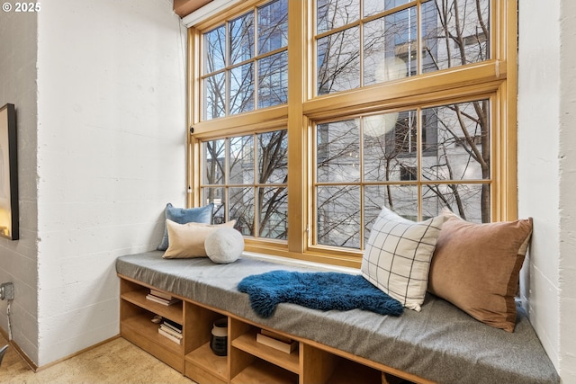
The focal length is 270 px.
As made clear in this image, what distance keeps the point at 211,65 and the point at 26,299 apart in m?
2.20

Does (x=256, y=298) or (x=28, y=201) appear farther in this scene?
(x=28, y=201)

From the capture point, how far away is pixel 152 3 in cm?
223

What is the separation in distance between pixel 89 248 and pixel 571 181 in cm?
241

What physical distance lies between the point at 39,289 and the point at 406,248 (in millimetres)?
2090

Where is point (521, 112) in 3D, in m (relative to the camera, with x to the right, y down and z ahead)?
(0.99, -0.34, 1.16)

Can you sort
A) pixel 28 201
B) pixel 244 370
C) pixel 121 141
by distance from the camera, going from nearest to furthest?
pixel 244 370 → pixel 28 201 → pixel 121 141

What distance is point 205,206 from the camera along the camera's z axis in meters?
2.25

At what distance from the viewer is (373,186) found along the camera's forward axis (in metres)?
1.67

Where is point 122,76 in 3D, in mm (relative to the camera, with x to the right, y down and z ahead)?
(-1235, -861, 2035)

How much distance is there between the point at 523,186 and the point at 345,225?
0.91 metres

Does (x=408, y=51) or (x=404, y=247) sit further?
(x=408, y=51)

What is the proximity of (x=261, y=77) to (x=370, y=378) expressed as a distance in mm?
2051

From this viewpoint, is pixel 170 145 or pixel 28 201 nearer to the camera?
pixel 28 201

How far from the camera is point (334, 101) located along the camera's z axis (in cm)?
172

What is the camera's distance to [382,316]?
105 centimetres

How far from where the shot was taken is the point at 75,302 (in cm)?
179

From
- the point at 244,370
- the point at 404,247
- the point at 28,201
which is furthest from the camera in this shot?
the point at 28,201

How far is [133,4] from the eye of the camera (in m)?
2.11

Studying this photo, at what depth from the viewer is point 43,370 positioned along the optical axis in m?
1.62

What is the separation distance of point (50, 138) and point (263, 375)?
1.85 m

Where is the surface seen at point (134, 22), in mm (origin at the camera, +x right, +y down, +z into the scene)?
(-1189, -1311, 2109)

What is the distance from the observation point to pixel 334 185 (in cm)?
180
